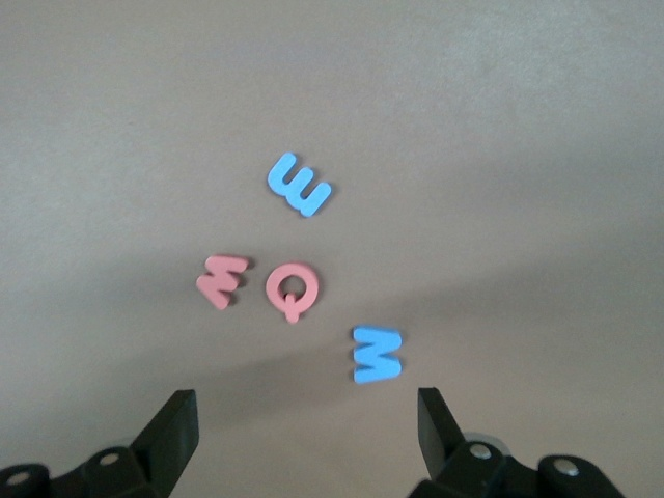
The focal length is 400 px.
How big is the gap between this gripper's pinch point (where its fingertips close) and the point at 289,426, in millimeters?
135

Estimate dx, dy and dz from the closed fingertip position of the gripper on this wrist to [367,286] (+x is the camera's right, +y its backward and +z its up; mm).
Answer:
(33, -99, 36)

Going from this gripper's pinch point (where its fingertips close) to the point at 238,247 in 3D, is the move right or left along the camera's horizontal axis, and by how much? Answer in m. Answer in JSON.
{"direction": "left", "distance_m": 0.051}

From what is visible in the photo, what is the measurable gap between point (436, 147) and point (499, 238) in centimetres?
7.1

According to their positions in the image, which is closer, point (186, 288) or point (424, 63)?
point (424, 63)

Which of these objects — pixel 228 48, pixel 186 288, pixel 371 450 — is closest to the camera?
pixel 228 48

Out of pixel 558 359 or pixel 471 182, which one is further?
pixel 558 359

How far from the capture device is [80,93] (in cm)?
24.1

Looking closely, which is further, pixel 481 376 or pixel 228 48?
pixel 481 376

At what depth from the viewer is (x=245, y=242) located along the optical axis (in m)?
0.257

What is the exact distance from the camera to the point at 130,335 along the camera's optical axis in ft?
0.879

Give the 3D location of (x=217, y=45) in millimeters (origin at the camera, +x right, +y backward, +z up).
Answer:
(-69, -236, 122)

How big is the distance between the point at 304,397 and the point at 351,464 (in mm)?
62

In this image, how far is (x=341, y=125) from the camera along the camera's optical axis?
24.4cm

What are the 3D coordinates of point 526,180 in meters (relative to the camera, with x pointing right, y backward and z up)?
(0.121, -0.250, 0.044)

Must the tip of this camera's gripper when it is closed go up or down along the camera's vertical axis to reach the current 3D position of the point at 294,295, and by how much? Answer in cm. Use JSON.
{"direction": "up", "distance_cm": 3.1}

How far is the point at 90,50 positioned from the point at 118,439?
25.8 cm

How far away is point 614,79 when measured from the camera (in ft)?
0.787

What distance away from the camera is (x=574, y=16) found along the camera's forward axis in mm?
234

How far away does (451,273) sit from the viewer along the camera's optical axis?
0.261m

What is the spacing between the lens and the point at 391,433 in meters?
0.282

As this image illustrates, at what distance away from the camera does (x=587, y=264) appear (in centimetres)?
26.0

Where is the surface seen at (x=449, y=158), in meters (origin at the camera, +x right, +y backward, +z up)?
(0.072, -0.248, 0.057)

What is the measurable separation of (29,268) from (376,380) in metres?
0.241

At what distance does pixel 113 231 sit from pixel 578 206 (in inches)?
11.70

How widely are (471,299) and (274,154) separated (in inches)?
6.21

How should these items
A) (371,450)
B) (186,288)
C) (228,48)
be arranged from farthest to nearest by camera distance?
(371,450)
(186,288)
(228,48)
